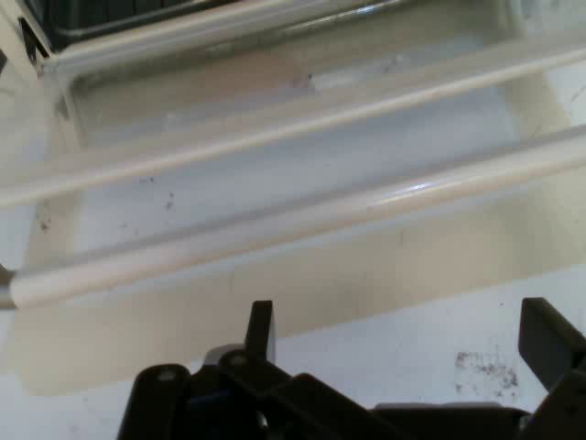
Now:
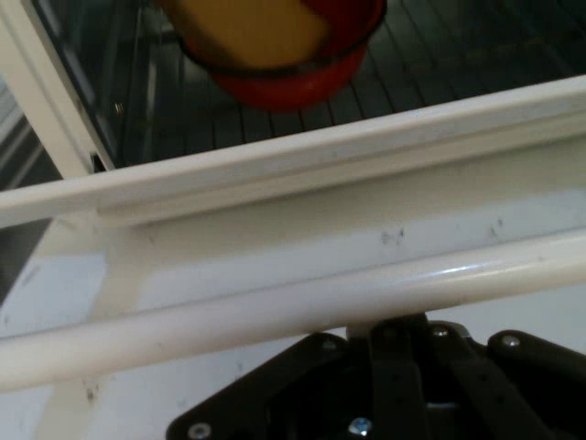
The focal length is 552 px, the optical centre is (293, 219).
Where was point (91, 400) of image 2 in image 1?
[44, 229]
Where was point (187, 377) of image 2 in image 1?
[127, 208]
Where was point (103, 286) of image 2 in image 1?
[46, 141]
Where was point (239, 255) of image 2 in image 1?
[167, 107]
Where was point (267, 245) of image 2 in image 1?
[192, 97]
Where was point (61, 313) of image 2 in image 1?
[11, 166]
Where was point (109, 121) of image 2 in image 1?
out of view
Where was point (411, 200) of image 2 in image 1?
[320, 49]
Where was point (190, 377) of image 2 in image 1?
[130, 207]
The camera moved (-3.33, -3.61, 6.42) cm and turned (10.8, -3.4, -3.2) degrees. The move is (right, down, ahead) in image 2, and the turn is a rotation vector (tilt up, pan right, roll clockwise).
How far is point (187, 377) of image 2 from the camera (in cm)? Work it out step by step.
Same point in image 1: (127, 208)
Lens distortion: small
Without the rotation = (127, 208) rotated by (-10.8, 3.4, 3.2) degrees = (158, 304)
Shift in y = 304 - 377 = -73 px
Pixels from centre = 304 - 219 = 85 px
Depth = (focal length · move down - pixels from centre · move ahead) / shift = (552 · (-3.61) - 85 · 6.42) / (-73) = (-1992.72 - 545.7) / (-73) = -2538.42 / (-73) = 34.8 cm
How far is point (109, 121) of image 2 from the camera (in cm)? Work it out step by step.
Same point in image 1: out of view, so can't triangulate
Depth ≈ 41.9 cm
